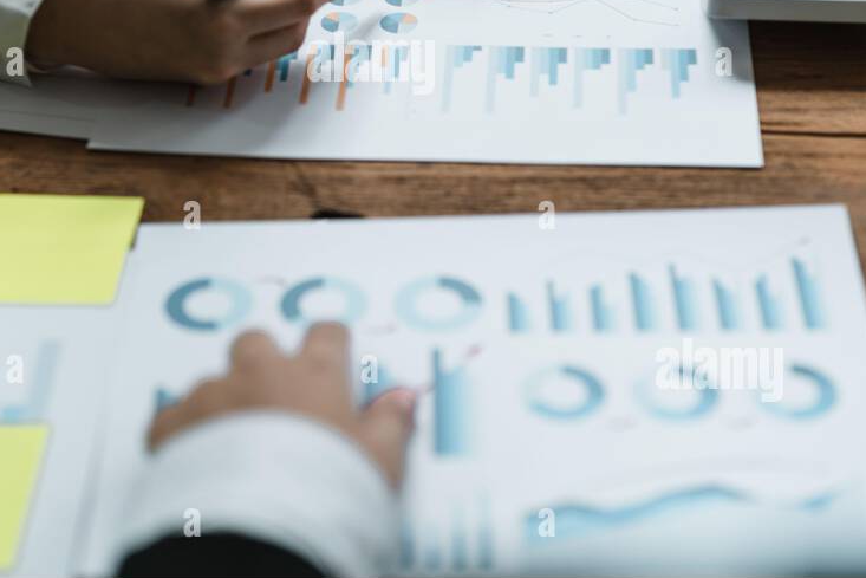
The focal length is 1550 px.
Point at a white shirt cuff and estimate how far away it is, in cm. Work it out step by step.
Position in the image: (268, 493)
Opposite edges: (140, 478), (397, 508)
Apparent size = sqrt((397 - 140)^2 + (508 - 478)^2) = 259 px
True size ≈ 8.6 cm
Depth = focal length * true size / apparent size = 1550 * 8.6 / 259 = 51.5 cm
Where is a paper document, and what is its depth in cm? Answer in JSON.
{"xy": [568, 380], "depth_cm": 54.7}
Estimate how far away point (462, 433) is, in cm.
53.4
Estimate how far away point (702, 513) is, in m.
0.512
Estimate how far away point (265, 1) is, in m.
0.638
